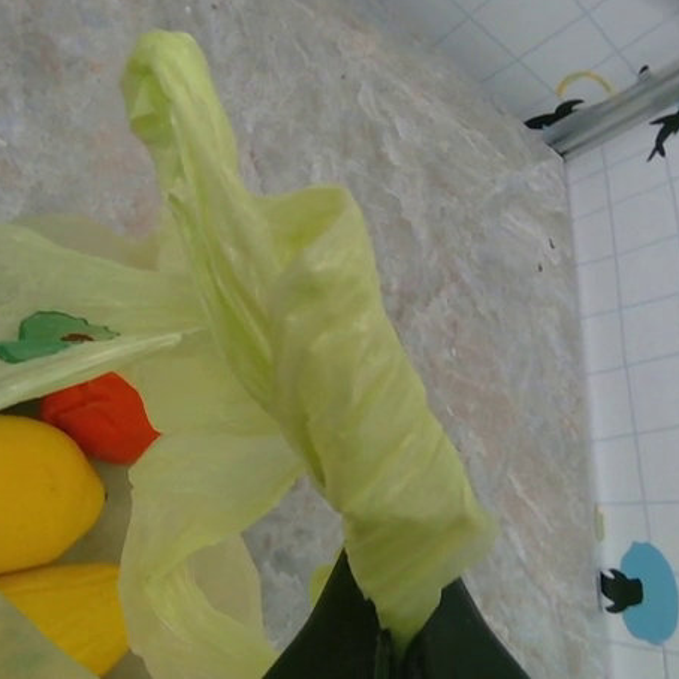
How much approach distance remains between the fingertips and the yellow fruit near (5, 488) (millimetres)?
92 millimetres

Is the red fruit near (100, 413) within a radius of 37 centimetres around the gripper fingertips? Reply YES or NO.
YES

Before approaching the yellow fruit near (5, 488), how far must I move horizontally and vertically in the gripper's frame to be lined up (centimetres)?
14 centimetres to the left, 8 centimetres down

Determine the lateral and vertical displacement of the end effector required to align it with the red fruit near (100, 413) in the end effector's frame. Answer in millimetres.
124 millimetres to the left, 72 millimetres down

